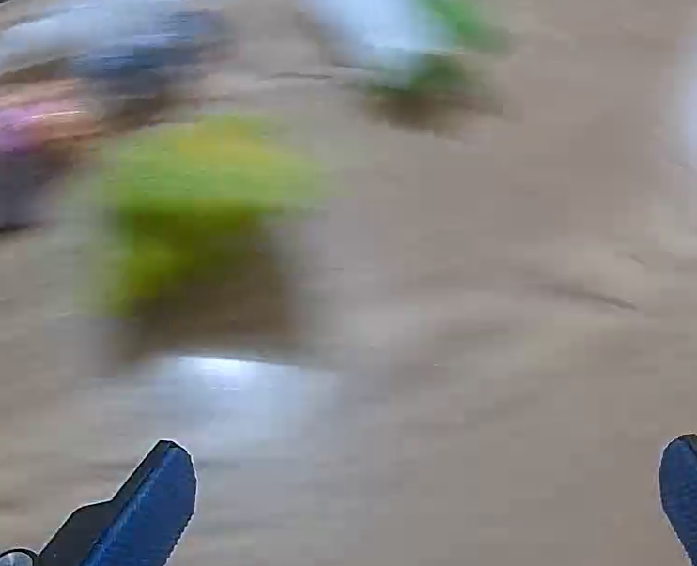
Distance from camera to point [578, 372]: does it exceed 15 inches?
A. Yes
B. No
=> B
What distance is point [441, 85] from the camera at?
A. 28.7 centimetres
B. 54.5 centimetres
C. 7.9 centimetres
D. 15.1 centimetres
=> A
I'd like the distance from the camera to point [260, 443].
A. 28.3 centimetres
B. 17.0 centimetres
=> B
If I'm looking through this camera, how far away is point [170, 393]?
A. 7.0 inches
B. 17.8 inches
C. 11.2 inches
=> A
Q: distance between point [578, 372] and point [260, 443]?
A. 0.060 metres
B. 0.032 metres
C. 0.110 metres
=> C
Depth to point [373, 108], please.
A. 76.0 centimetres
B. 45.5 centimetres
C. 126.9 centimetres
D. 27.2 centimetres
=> D
